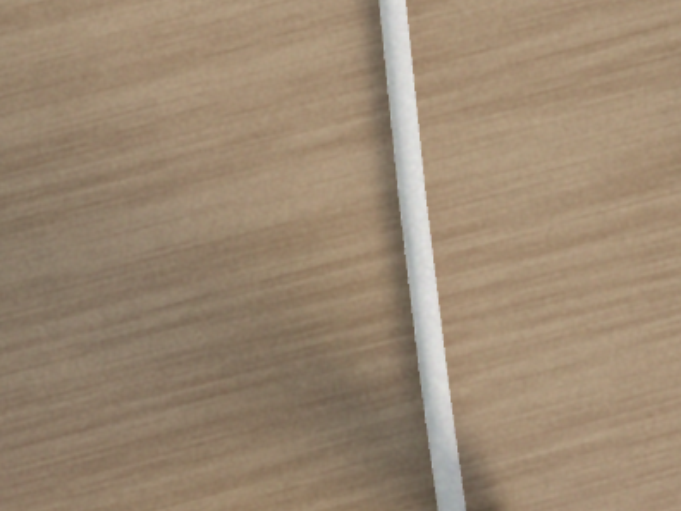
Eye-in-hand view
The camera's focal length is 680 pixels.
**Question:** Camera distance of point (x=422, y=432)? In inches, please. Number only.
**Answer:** 4.8

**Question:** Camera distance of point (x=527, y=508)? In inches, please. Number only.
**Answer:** 4.8

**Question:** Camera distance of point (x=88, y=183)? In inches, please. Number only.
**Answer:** 4.8

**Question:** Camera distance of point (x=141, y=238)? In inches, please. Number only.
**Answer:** 4.8

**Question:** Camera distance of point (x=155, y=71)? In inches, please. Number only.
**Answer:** 4.9

